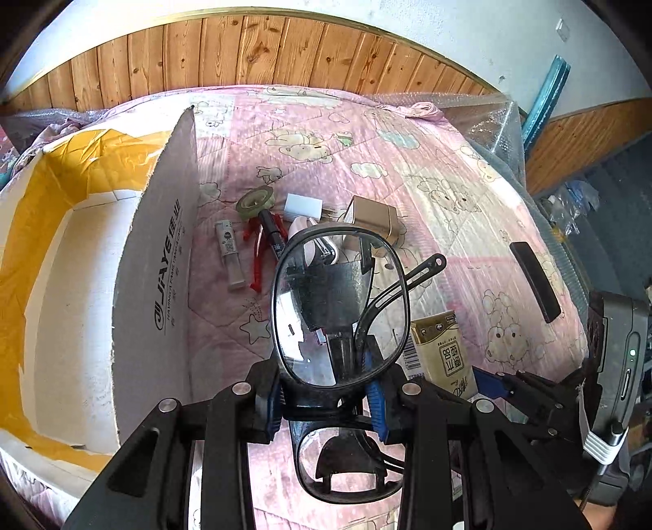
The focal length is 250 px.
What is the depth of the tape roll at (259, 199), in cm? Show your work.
True span ~ 4.7 cm
Edge pixels: (237, 212), (273, 192)
Apparent span = sqrt((273 - 237)**2 + (212 - 192)**2) = 41 px
Distance from the camera = focal length * true span / apparent span = 250 * 4.7 / 41 = 28.7 cm
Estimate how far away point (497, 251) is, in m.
0.366
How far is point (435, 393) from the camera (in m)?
0.074
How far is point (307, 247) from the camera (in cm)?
9.9
